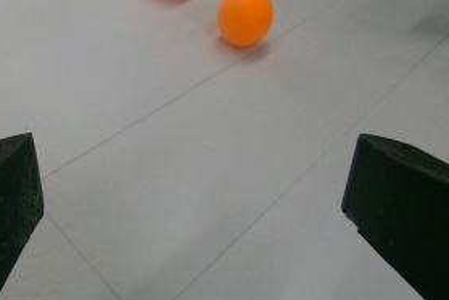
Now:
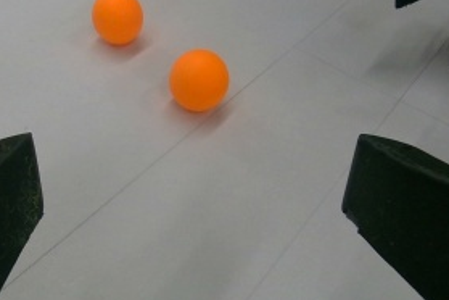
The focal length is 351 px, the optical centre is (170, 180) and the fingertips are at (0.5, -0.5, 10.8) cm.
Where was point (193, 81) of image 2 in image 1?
[240, 14]
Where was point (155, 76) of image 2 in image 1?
[201, 21]
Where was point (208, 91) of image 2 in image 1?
[254, 25]
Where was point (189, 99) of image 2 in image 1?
[235, 33]
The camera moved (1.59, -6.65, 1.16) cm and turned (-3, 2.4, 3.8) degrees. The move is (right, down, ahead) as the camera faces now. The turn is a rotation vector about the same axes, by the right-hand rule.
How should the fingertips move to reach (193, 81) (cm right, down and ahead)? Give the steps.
Same point in image 1: (240, 14)
Lens distortion: small
With the camera's turn undone = (240, 14) rotated by (3, -2.4, -3.8) degrees = (215, -12)
Disparity in y = -12 − 81 = -93 px
Pixels from centre = -12 − 180 = -192 px
Depth = (focal length × move down − pixels from centre × move ahead) / disparity = (351 × (-6.65) − (-192) × 1.16) / (-93) = (-2334.15 − (-222.72)) / (-93) = -2111.43 / (-93) = 22.7 cm
Right of the camera = (x − centre x) × depth / focal length = (193 − 170) × 22.7 / 351 = 1.5 cm
Down from the camera = (y − centre y) × depth / focal length = (81 − 180) × 22.7 / 351 = -6.4 cm
From the fingertips = (right, down, depth) − fingertips = (1.5, -6.4, 22.7) − (0.5, -0.5, 10.8) = (1.0, -5.9, 11.9) cm
Between the fingers? no
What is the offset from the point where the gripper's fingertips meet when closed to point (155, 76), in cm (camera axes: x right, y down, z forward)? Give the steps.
Same point in image 1: (201, 21)
Lens distortion: small
With the camera's turn undone = (201, 21) rotated by (3, -2.4, -3.8) degrees = (175, -3)
Disparity in y = -3 − 76 = -79 px
Pixels from centre = -3 − 180 = -183 px
Depth = (focal length × move down − pixels from centre × move ahead) / disparity = (351 × (-6.65) − (-183) × 1.16) / (-79) = (-2334.15 − (-212.28)) / (-79) = -2121.87 / (-79) = 26.9 cm
Right of the camera = (x − centre x) × depth / focal length = (155 − 170) × 26.9 / 351 = -1.1 cm
Down from the camera = (y − centre y) × depth / focal length = (76 − 180) × 26.9 / 351 = -8.0 cm
From the fingertips = (right, down, depth) − fingertips = (-1.1, -8.0, 26.9) − (0.5, -0.5, 10.8) = (-1.6, -7.5, 16.1) cm
Between the fingers? no
